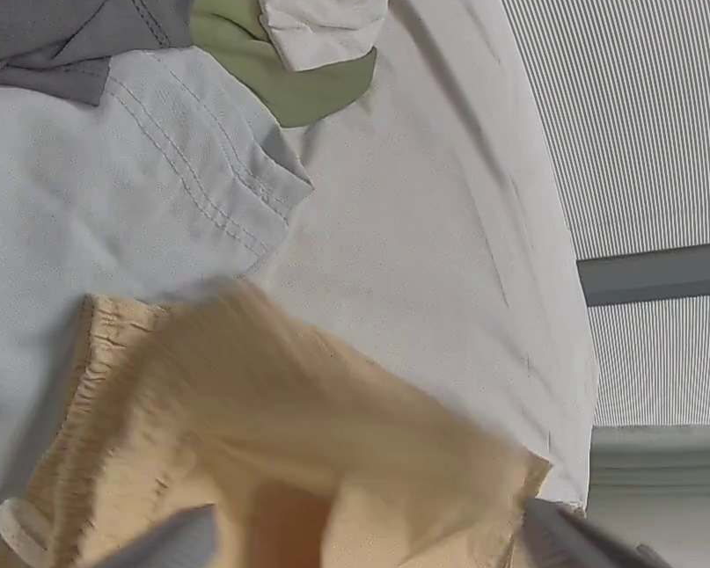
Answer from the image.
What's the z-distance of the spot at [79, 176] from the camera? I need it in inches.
It's about 5.6 in away.
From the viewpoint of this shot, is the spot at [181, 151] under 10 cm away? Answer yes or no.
No
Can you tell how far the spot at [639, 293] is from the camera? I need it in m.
Looks like 1.282 m.
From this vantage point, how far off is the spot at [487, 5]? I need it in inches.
Maybe 29.2 in.
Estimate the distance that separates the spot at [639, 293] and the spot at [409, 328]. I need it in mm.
Roughly 1239 mm in a straight line.
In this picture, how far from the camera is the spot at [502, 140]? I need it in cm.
About 68.0 cm.
